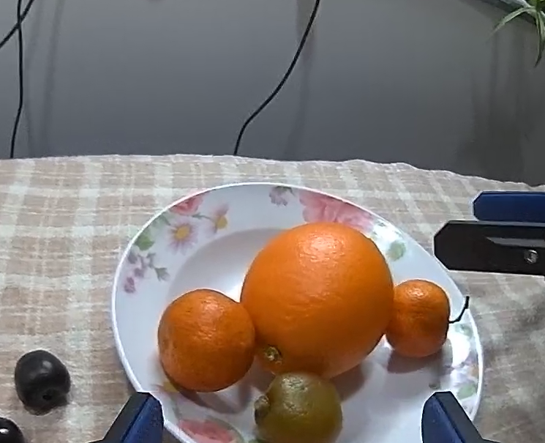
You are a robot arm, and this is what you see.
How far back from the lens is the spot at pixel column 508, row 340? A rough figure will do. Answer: 10 inches
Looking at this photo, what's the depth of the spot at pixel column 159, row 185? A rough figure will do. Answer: 12 inches
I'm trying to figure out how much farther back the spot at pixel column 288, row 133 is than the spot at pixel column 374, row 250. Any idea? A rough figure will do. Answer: 13 inches
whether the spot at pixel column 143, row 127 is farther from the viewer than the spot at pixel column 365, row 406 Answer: Yes
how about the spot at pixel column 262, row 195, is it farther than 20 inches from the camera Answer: No
